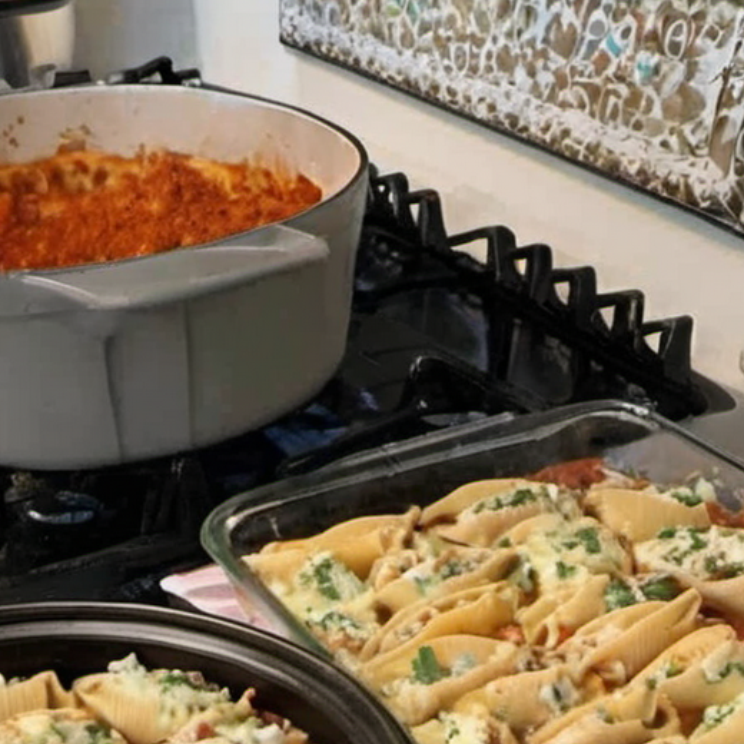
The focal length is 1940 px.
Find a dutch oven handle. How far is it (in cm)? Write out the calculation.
Location: (176, 272)
Opposite edges: (27, 298), (328, 246)
Size in pixels = √((328 − 27)² + (298 − 246)²) = 305 px
Real size ≈ 12.6 cm
Depth = focal length × real size / size in pixels = 1940 × 12.6 / 305 = 80.1 cm
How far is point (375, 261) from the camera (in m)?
1.16
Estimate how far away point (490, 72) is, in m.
1.10
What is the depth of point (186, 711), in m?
0.73
